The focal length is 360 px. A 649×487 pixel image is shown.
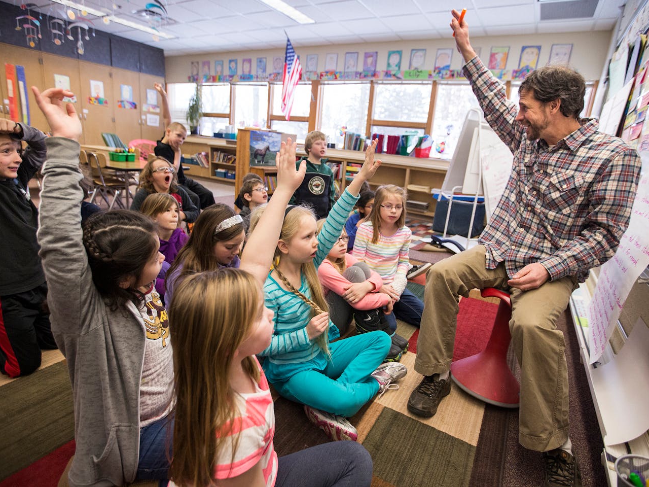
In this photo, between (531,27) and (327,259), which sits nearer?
(327,259)

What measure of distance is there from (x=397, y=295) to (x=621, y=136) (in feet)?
6.40

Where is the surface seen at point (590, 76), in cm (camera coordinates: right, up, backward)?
(367, 230, -503)

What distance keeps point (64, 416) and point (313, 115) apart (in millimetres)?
6678

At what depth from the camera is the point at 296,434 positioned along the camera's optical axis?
135 cm

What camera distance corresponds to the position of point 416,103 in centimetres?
624

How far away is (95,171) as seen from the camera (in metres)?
4.68

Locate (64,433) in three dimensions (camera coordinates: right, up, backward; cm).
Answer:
(-95, -69, -131)

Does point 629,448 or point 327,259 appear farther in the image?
point 327,259

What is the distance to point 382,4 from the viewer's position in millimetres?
4665

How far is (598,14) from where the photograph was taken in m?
4.31

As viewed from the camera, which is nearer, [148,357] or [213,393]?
[213,393]

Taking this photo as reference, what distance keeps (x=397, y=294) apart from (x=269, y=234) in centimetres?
123

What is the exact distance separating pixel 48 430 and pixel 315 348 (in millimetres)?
1012

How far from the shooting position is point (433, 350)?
154cm

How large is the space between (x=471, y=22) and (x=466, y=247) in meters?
3.25

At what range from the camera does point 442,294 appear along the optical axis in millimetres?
1528

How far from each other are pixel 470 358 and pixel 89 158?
4.99 metres

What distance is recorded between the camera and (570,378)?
182 cm

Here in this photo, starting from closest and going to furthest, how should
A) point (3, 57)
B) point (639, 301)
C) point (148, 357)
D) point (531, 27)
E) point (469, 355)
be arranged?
point (148, 357)
point (639, 301)
point (469, 355)
point (531, 27)
point (3, 57)

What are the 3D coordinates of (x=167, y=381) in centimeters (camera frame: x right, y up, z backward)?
(-46, -40, -106)

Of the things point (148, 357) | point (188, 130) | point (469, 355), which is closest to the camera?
point (148, 357)

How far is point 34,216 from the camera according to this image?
172 centimetres
